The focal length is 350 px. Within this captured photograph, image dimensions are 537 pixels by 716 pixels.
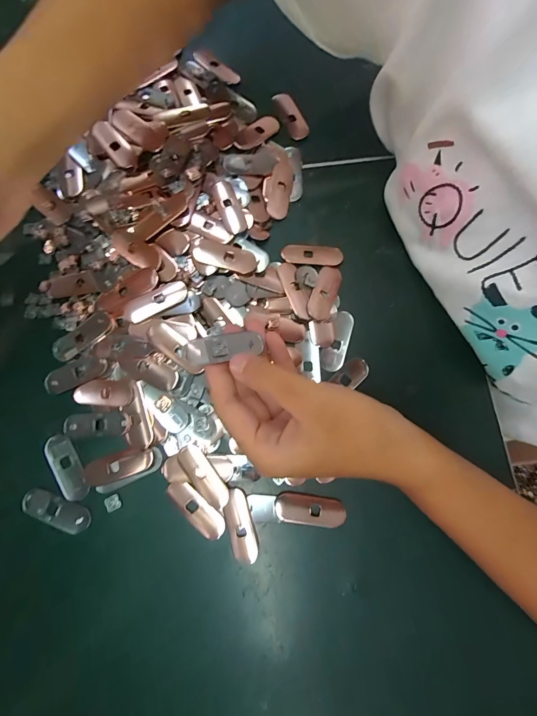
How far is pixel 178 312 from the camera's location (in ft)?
0.878

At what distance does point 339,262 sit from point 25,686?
419 millimetres

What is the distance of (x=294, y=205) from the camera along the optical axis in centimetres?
30.3

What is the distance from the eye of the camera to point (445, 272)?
0.257 meters

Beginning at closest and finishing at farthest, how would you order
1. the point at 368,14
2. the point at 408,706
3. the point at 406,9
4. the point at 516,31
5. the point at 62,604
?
the point at 516,31, the point at 406,9, the point at 368,14, the point at 408,706, the point at 62,604

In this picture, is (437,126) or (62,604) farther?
(62,604)

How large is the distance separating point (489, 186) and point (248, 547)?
0.914 ft

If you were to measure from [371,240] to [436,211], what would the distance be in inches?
2.51

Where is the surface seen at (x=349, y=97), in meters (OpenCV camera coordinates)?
(0.082, -0.263, 0.353)

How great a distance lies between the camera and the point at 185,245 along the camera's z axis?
275mm

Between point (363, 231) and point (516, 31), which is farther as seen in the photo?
point (363, 231)

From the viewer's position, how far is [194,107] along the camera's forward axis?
31.6cm

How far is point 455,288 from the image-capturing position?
25.2 centimetres

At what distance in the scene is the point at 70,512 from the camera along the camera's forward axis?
25.2 centimetres

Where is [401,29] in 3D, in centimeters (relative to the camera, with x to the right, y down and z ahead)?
(7.9, -19.5, 20.7)

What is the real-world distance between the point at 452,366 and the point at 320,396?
15.2 centimetres

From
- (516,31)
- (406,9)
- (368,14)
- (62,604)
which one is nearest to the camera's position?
(516,31)

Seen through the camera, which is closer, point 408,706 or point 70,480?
point 70,480

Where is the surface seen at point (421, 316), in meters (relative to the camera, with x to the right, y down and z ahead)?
(0.131, -0.035, 0.298)

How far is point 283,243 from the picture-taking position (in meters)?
0.297

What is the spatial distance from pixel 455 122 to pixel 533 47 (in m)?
0.047

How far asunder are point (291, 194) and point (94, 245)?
170 mm

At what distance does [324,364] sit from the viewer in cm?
27.6
